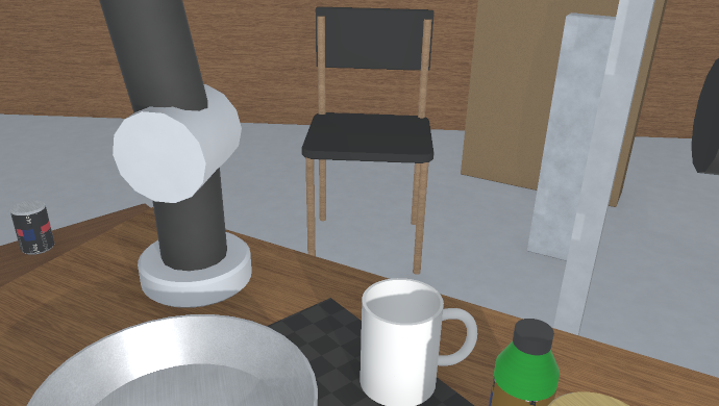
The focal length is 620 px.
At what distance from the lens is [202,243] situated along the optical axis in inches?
27.78

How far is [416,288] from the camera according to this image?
0.597 metres

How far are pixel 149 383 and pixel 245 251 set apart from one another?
0.211 m

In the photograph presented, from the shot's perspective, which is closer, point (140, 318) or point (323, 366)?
point (323, 366)

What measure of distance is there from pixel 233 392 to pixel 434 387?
0.190 meters

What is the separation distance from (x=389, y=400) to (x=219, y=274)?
25.4cm

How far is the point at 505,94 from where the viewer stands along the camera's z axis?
2.790 m

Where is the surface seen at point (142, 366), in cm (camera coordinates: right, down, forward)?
(-21.2, 16.0, 60.2)

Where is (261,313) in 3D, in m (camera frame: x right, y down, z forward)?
(-0.112, 0.126, 0.702)

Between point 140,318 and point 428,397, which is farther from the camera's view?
point 140,318

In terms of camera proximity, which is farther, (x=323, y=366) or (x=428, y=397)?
(x=323, y=366)

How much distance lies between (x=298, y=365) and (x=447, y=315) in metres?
0.145

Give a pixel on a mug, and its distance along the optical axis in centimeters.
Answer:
(403, 347), 54.3 centimeters

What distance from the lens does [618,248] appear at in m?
2.426

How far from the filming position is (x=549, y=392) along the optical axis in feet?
1.594

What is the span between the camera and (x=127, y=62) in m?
0.619

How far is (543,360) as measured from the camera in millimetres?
481

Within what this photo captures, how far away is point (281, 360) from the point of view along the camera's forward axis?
587 millimetres

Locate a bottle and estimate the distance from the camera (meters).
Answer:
[521,391], 0.483 meters
